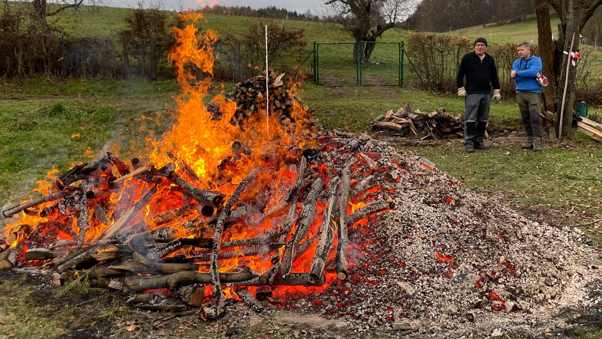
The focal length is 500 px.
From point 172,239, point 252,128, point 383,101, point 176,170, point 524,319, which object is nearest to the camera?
point 524,319

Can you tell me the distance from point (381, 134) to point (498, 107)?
641 centimetres

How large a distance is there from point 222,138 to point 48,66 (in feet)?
47.5

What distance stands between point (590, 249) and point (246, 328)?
3.75m

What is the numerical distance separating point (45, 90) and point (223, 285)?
49.2 ft

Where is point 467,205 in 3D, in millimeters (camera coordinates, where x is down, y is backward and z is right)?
(388, -5416, 1800)

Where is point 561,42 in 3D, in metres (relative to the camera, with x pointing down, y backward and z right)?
(-2.85, -11.18, 5.86)

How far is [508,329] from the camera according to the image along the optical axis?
368 centimetres

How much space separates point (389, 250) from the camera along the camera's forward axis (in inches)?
177

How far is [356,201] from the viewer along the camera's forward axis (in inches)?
201

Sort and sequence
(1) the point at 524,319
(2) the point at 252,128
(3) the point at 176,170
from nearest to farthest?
(1) the point at 524,319
(3) the point at 176,170
(2) the point at 252,128

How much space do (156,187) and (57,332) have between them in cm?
183

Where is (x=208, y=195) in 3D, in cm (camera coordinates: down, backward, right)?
(25, -484, -88)

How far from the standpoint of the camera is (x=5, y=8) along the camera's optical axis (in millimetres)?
18427

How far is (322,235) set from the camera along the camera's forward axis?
441cm

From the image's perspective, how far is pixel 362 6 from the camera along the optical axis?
25.2 m

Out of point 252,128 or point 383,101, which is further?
point 383,101

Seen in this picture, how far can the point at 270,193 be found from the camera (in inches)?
199

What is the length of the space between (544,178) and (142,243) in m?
6.52

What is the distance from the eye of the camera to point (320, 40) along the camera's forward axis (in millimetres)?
27755

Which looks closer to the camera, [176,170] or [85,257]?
[85,257]

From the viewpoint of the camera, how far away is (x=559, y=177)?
324 inches

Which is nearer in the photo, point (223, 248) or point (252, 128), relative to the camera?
point (223, 248)
